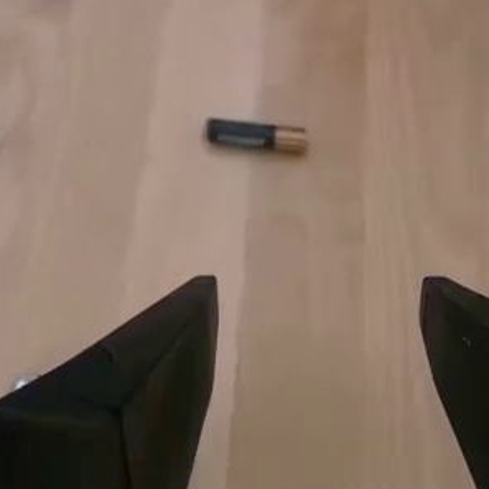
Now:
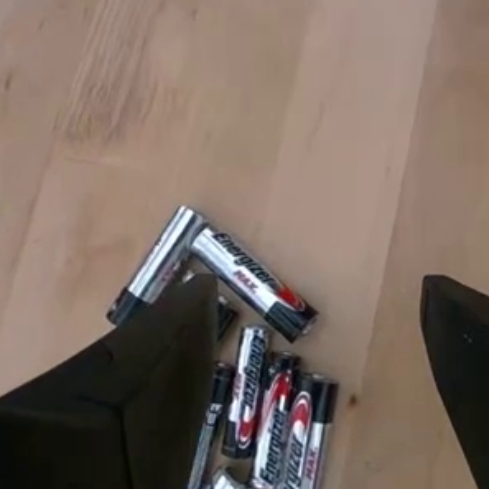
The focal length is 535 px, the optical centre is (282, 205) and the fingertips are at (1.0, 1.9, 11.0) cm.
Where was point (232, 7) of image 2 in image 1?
[61, 169]
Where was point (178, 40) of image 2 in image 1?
[6, 204]
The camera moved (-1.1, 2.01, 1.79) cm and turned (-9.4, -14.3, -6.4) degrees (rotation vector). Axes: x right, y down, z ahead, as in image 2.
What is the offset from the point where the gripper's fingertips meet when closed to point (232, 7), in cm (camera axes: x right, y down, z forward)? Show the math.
Match in image 1: (61, 169)
Lens distortion: small
With the camera's turn undone = (61, 169) rotated by (9.4, 14.3, 6.4) degrees = (211, 68)
Shift in y = 68 - 7 = 61 px
Pixels from centre = 68 - 205 = -137 px
Depth = (focal length * move down - pixels from centre * move ahead) / shift = (535 * 2.01 - (-137) * 1.79) / 61 = (1075.35 - (-245.23)) / 61 = 1320.58 / 61 = 21.6 cm
Right of the camera = (x - centre x) * depth / focal length = (232 - 282) * 21.6 / 535 = -2.0 cm
Down from the camera = (y - centre y) * depth / focal length = (7 - 205) * 21.6 / 535 = -8.0 cm
Offset = (right, down, depth) - fingertips = (-2.0, -8.0, 21.6) - (1.0, 1.9, 11.0) = (-3.0, -9.9, 10.6) cm
Between the fingers? no
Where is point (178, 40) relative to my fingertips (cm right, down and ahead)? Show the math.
Match in image 1: (6, 204)
Lens distortion: small
With the camera's turn undone = (6, 204) rotated by (9.4, 14.3, 6.4) degrees = (162, 98)
Shift in y = 98 - 40 = 58 px
Pixels from centre = 98 - 205 = -107 px
Depth = (focal length * move down - pixels from centre * move ahead) / shift = (535 * 2.01 - (-107) * 1.79) / 58 = (1075.35 - (-191.53)) / 58 = 1266.88 / 58 = 21.8 cm
Right of the camera = (x - centre x) * depth / focal length = (178 - 282) * 21.8 / 535 = -4.2 cm
Down from the camera = (y - centre y) * depth / focal length = (40 - 205) * 21.8 / 535 = -6.7 cm
Offset = (right, down, depth) - fingertips = (-4.2, -6.7, 21.8) - (1.0, 1.9, 11.0) = (-5.2, -8.6, 10.8) cm
Between the fingers? no
